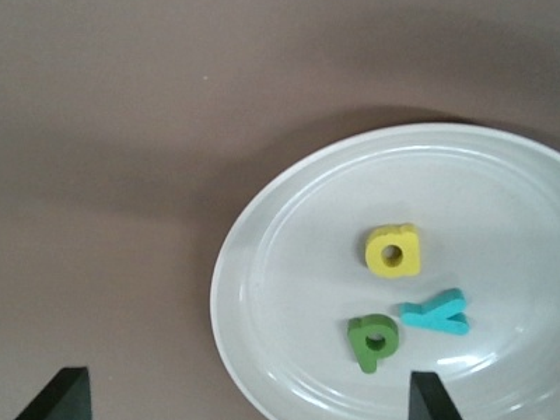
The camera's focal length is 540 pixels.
- Determine whether the beige plate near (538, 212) is within 0.1 m of the end-effector fingertips.
- no
